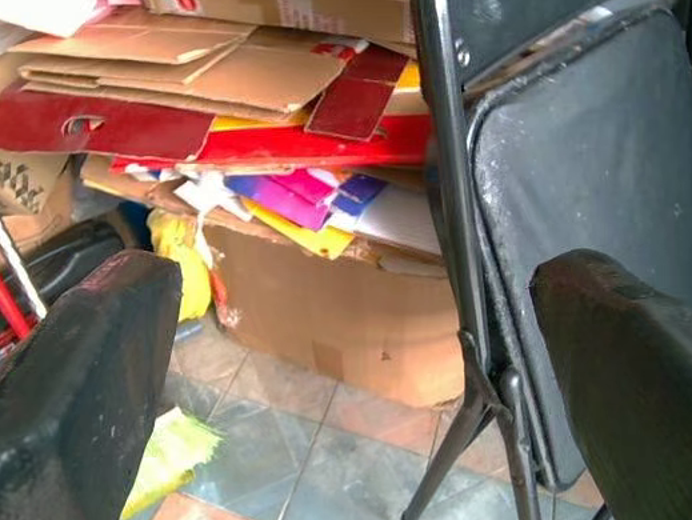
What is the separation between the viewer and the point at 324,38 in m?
0.560

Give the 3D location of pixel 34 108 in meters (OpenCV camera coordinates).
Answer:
(-0.339, -0.165, 0.568)

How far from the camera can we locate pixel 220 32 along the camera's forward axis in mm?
566

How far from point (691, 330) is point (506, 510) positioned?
829 mm

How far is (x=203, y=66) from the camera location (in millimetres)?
518

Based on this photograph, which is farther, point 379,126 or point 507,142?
point 379,126

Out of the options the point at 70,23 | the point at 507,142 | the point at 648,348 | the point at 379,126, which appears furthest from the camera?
the point at 70,23

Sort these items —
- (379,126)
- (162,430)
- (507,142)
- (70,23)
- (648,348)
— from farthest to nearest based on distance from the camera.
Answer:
(162,430) > (70,23) > (379,126) > (507,142) > (648,348)

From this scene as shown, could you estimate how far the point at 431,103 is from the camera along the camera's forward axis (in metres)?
0.342

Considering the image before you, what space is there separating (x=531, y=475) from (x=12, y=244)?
0.669 meters

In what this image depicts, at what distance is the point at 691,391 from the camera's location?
6.5 cm

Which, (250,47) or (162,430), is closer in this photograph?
(250,47)

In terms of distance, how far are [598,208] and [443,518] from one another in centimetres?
53.1

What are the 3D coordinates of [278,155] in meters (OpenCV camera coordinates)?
(-0.058, -0.091, 0.466)

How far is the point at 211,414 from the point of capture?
0.926 metres

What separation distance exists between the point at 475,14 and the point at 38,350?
353 mm

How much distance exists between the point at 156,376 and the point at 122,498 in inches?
0.77

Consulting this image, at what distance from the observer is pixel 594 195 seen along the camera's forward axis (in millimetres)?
465

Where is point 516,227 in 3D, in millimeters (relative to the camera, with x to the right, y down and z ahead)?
(126, -25, 409)

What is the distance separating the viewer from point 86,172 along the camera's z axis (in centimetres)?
59.7

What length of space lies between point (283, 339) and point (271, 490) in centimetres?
23.7

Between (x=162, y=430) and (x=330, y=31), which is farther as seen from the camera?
(x=162, y=430)

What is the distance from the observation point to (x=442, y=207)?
0.378m
